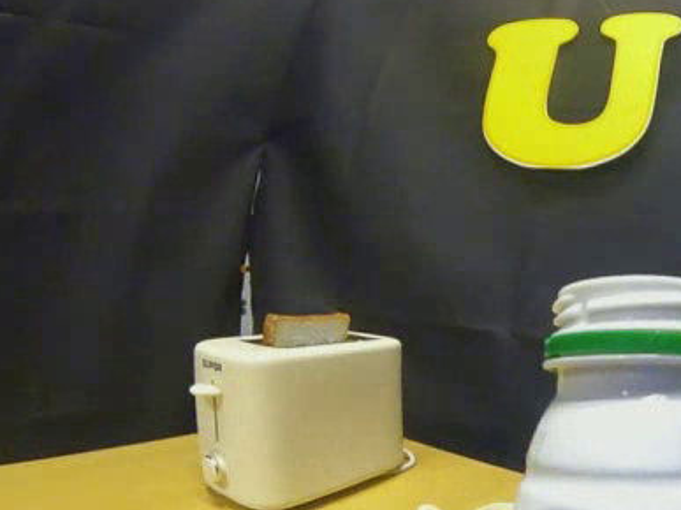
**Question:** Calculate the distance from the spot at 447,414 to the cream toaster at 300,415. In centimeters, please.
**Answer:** 37.9 cm

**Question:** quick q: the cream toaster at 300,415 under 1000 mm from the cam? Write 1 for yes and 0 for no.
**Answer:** 1

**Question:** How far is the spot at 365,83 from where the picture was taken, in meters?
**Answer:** 1.124 m

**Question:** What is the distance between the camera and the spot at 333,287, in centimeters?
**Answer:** 107.5 cm

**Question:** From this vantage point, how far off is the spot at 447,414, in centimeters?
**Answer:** 85.0 cm

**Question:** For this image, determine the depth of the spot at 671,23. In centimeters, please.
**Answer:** 69.1 cm

